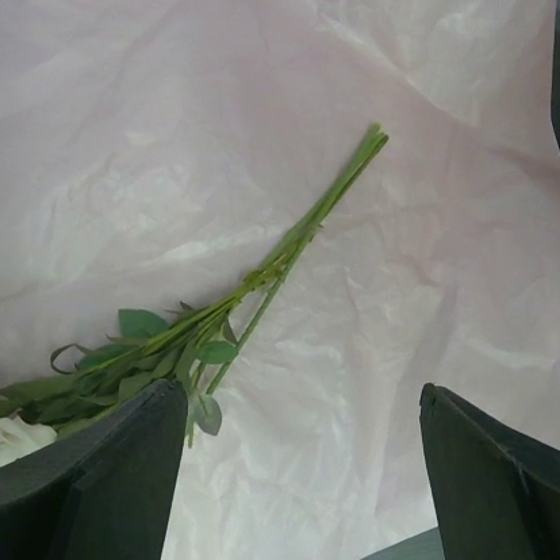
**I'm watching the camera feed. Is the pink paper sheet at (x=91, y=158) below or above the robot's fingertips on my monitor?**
The pink paper sheet at (x=91, y=158) appears above the robot's fingertips in the image.

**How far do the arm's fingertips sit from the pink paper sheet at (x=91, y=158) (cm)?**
Close to 30.1 centimeters.

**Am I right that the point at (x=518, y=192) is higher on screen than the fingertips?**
Yes.

